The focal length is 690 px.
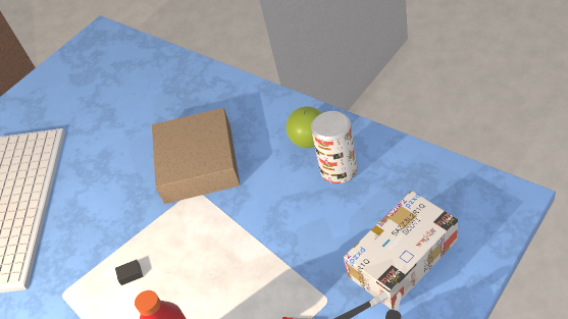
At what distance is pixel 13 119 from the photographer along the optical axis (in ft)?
4.792

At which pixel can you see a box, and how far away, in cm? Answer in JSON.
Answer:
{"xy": [194, 156], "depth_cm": 123.6}

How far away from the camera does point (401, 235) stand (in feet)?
3.400

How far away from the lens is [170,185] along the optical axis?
1209 mm

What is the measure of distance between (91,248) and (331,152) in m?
0.445

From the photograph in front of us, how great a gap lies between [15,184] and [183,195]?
32.4 cm

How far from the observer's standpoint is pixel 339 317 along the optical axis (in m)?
0.907

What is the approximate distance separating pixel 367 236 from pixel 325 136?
0.181 m

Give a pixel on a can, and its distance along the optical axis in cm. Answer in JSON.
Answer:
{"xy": [334, 147], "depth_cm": 112.4}

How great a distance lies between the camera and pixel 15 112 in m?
1.474

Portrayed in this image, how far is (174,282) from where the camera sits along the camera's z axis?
3.701 ft

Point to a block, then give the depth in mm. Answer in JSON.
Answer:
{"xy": [128, 272], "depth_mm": 1137}

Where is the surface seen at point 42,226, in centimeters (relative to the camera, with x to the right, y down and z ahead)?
(-42.5, 12.0, 125.8)

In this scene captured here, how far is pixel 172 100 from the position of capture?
141.7 centimetres

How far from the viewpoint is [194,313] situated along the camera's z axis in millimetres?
1084

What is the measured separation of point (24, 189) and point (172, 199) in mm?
283

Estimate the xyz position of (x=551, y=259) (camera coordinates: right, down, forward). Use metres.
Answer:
(0.803, 0.300, 1.993)
